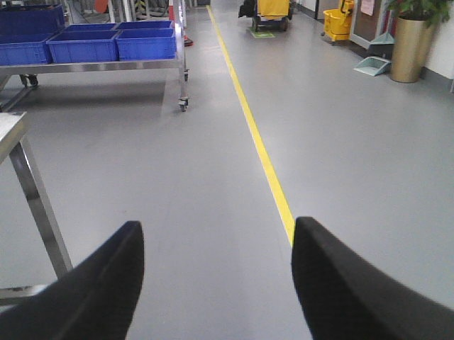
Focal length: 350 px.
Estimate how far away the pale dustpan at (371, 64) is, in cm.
361.2
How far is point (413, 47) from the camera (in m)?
3.05
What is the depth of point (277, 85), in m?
3.24
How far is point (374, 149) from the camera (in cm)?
220.3
